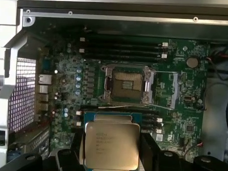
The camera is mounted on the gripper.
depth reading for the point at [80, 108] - 0.374 m.
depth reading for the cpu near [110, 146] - 0.138 m.
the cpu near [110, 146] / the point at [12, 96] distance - 0.164 m.
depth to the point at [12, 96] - 0.240 m.
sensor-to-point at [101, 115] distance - 0.147 m.
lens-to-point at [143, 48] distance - 0.369 m.
